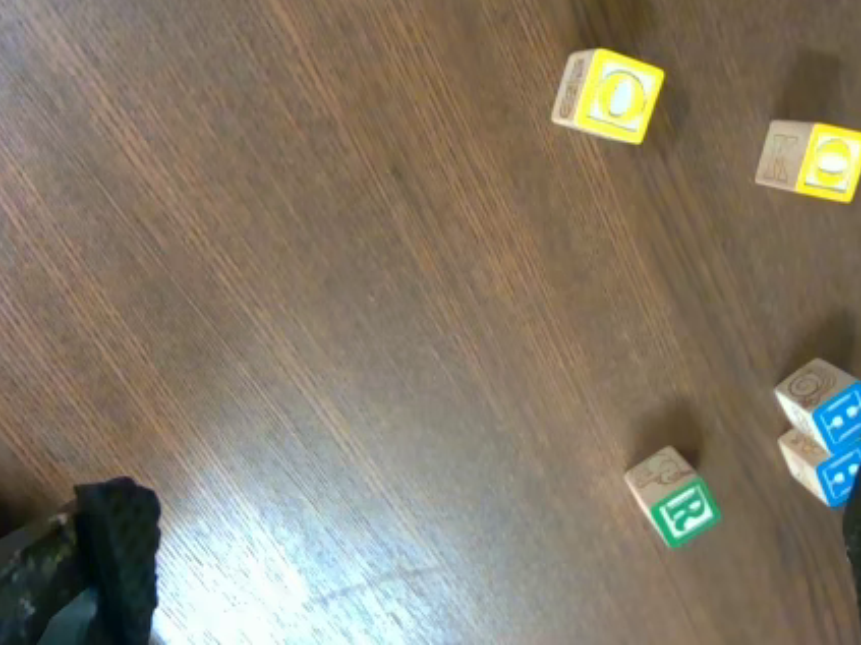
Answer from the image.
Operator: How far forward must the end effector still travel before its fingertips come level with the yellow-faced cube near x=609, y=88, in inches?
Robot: ~7.6 in.
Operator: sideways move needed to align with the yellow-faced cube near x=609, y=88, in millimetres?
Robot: Right by 50 mm.
